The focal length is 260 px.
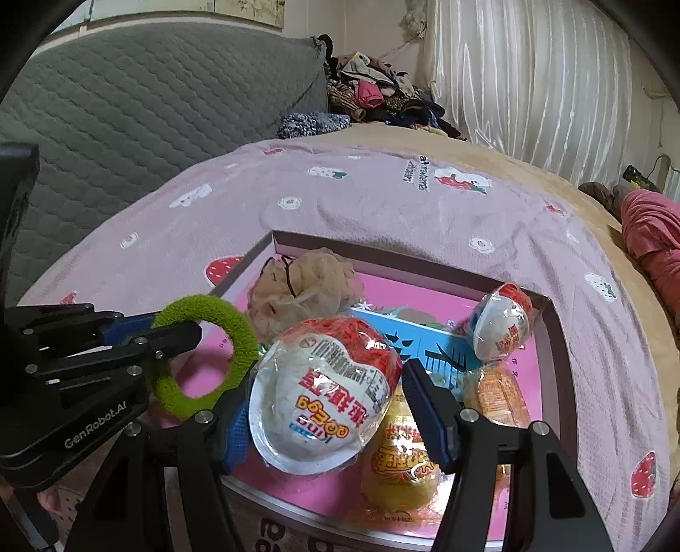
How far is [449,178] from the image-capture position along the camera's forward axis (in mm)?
494

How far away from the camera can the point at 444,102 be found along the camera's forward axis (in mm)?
1599

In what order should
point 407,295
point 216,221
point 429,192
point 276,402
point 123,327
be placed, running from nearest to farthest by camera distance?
point 276,402 → point 123,327 → point 407,295 → point 216,221 → point 429,192

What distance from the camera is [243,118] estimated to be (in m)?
0.73

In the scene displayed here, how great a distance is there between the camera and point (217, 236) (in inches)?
12.33

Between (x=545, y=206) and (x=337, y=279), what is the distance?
0.60 m

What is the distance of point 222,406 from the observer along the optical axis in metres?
0.08

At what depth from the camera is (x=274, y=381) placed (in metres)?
0.08

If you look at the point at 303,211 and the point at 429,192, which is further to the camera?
the point at 429,192

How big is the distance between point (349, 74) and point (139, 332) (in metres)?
1.84

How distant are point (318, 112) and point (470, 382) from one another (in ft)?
4.69

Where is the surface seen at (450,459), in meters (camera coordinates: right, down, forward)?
(0.032, 0.046, 0.058)

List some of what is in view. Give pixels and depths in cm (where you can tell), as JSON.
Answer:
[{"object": "smaller wrapped egg", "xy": [501, 327], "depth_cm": 16.3}, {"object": "box", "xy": [556, 382]}, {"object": "grey quilted headboard", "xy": [127, 106]}, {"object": "large wrapped chocolate egg", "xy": [322, 387], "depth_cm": 7.6}]

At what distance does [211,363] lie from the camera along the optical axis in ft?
0.61

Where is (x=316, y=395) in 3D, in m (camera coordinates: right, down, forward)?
(-0.006, 0.030, 0.074)

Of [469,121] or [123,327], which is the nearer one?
[123,327]

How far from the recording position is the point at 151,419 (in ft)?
0.46

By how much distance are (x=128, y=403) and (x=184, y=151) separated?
2.524ft
